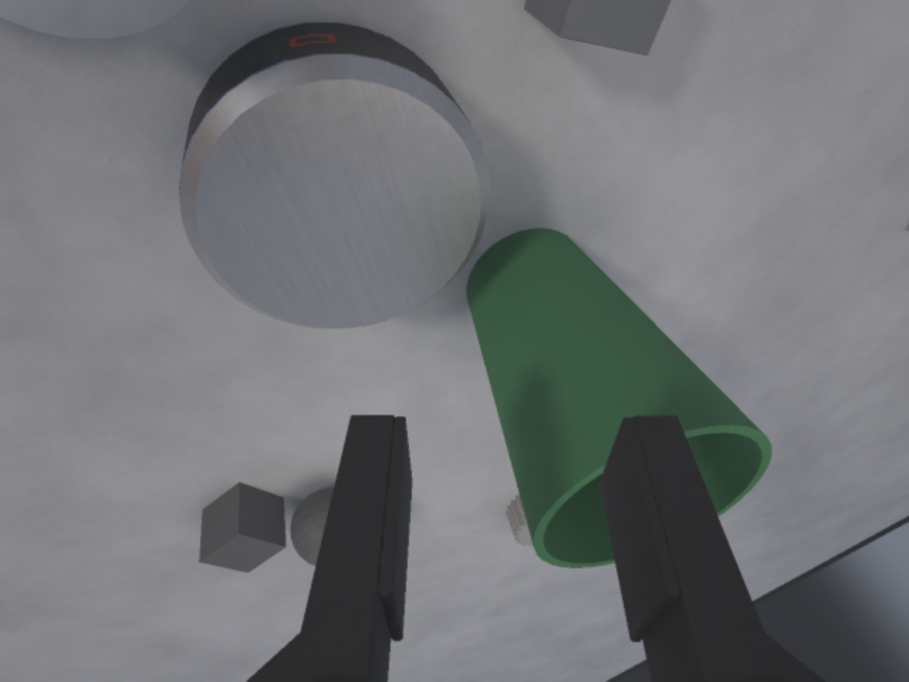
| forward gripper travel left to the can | 7.3 centimeters. |
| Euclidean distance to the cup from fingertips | 5.7 centimeters. |
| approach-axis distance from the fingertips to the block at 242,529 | 6.0 centimeters. |
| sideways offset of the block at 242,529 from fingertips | Left by 11.0 centimeters. |
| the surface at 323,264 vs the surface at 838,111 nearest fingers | The surface at 323,264. |
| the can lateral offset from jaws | Left by 4.2 centimeters. |
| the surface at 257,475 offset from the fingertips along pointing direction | 8.7 centimeters. |
